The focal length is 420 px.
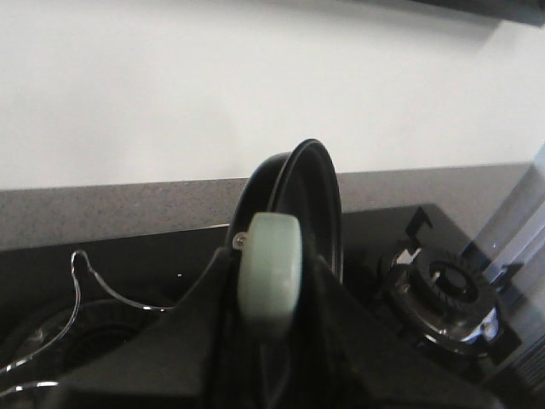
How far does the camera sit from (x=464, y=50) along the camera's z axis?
0.677 m

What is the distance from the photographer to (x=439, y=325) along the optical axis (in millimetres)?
516

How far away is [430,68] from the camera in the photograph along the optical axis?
671 millimetres

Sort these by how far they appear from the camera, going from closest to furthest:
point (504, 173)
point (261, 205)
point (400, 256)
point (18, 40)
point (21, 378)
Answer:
point (261, 205), point (21, 378), point (18, 40), point (400, 256), point (504, 173)

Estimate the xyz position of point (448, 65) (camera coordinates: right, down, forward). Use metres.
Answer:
(0.285, -0.196, 0.684)

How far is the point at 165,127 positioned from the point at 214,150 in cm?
8.5

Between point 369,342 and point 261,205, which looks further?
point 261,205

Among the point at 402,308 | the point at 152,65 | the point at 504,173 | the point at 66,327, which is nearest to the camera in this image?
the point at 66,327

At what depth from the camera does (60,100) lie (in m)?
0.456

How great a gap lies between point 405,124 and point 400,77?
0.111m

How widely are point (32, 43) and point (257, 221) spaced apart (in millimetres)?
402

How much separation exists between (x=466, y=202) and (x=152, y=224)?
23.45 inches

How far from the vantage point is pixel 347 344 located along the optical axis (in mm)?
73

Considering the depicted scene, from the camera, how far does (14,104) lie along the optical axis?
438 mm

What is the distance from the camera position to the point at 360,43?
0.578m

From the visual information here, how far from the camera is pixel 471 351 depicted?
0.498 m

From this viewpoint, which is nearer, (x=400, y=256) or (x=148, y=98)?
(x=148, y=98)

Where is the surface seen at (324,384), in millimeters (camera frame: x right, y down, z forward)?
(9, 36, 76)

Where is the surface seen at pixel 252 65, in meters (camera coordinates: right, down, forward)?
(-0.026, -0.152, 0.528)

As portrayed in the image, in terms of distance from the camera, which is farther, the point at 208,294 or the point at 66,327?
the point at 66,327

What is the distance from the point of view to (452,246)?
678mm

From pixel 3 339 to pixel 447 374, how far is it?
419 millimetres

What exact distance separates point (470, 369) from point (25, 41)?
0.590 metres
